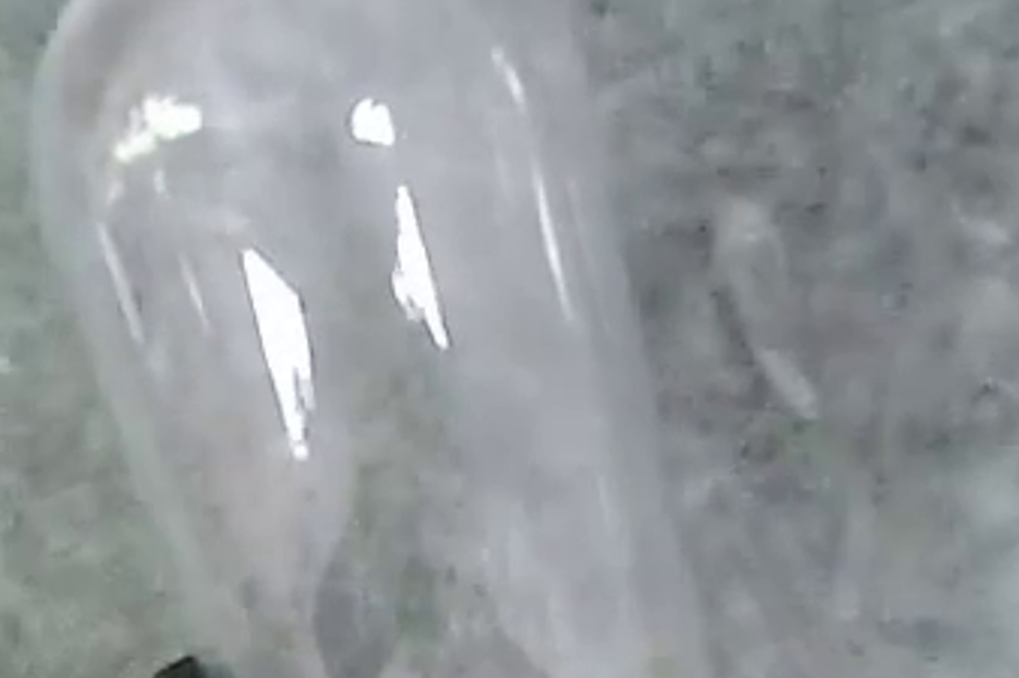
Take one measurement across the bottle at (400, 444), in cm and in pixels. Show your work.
True span ≈ 6.1 cm
Edge pixels: (145, 499), (646, 393)
Span in pixels = √((646 - 145)² + (499 - 393)²) = 512 px
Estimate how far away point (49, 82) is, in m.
0.147
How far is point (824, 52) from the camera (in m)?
0.161
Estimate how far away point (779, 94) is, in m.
0.161
